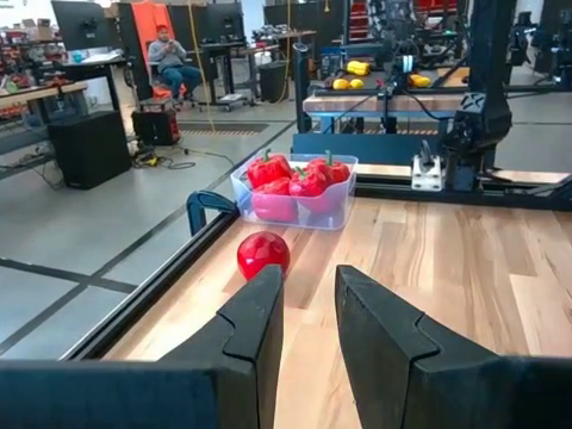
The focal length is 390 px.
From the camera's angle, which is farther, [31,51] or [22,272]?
[31,51]

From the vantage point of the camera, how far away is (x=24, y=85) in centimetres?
319.1

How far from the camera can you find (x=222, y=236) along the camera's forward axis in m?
0.616

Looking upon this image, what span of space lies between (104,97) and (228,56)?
2.187 metres

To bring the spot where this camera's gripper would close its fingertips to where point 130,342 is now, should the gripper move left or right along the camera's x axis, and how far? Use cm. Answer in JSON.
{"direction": "left", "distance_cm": 17.6}

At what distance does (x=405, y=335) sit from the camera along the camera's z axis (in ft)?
0.217

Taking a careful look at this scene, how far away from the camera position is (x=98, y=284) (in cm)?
200.2

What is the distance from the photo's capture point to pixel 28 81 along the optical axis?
3.256 meters

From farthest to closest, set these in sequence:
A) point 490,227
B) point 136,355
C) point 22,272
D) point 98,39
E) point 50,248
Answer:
point 98,39 > point 50,248 > point 22,272 > point 490,227 > point 136,355

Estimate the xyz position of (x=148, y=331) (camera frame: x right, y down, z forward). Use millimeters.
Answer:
(-154, 131, 426)

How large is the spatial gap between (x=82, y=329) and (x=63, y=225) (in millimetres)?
1291

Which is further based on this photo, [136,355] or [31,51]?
[31,51]

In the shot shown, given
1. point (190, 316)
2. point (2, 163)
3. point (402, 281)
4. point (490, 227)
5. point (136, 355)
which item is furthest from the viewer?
point (2, 163)

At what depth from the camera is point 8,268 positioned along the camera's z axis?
7.279 feet

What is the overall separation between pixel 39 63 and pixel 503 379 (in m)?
4.257

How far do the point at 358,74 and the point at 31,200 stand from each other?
111.25 inches

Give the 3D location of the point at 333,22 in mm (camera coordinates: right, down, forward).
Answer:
(616, -2535, 5100)

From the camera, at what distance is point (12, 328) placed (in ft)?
5.678

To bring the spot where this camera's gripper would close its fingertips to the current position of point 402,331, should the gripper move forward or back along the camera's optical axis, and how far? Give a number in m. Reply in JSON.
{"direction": "back", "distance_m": 0.042}

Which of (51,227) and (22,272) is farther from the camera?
(51,227)

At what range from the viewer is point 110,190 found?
3277 mm

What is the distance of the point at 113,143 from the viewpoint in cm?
349.7

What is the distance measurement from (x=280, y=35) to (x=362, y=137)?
173.00 inches

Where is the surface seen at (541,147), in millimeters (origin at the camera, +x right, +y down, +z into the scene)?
(2139, -564, 3259)

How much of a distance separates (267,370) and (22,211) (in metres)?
3.573

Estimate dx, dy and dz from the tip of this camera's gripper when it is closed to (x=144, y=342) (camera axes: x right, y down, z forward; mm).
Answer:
(-160, 118, 301)

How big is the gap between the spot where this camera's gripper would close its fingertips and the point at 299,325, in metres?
0.329
